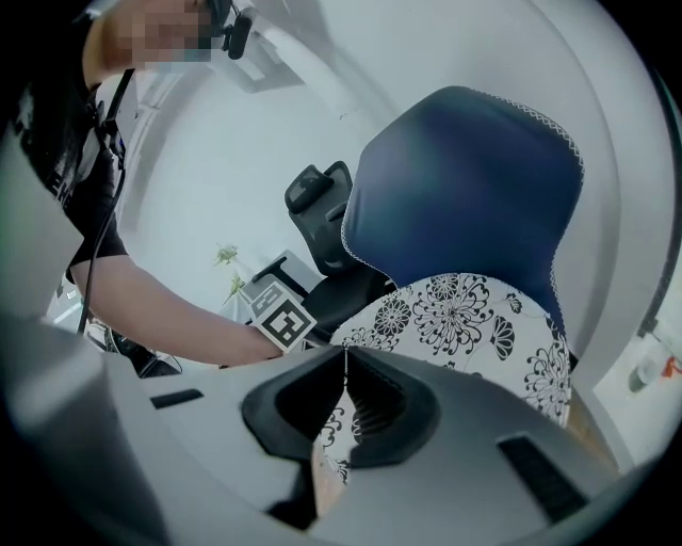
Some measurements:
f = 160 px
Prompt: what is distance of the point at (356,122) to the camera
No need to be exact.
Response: The depth of the point at (356,122) is 46 cm.

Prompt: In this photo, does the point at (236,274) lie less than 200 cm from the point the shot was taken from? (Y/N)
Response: Y

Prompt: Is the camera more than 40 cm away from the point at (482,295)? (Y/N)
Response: N

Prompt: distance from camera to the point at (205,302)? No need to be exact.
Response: The point at (205,302) appears at a camera distance of 169 cm.

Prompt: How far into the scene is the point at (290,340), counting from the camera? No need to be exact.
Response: From where the picture was taken, the point at (290,340) is about 22 cm away.

